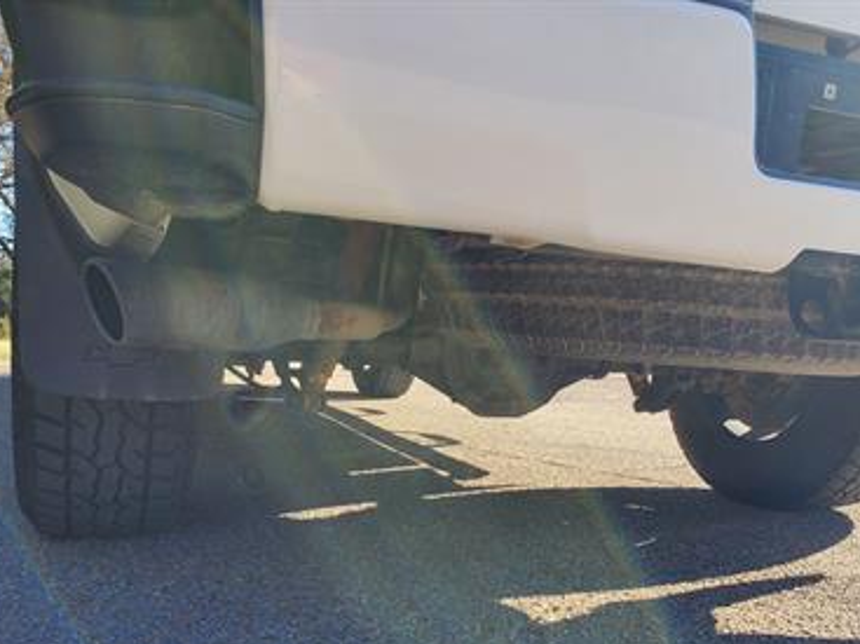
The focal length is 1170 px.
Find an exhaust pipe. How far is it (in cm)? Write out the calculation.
Pixel: (216, 310)
Opposite edges: (90, 298), (399, 326)
Apparent span = sqrt((399 - 90)**2 + (326 - 298)**2) = 310 px
True span ~ 40.9 cm
Distance = focal length * true span / apparent span = 1170 * 40.9 / 310 = 154.4 cm
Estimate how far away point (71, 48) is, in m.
1.300
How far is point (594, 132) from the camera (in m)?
1.318
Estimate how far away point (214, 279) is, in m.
1.545
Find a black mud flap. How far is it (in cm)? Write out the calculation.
Pixel: (71, 314)
Opposite edges: (17, 148), (146, 399)
Apparent span = sqrt((146 - 17)**2 + (399 - 148)**2) = 282 px
True span ~ 42.7 cm
Distance = focal length * true span / apparent span = 1170 * 42.7 / 282 = 177.2 cm
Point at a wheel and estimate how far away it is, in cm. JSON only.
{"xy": [800, 441], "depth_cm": 248.2}
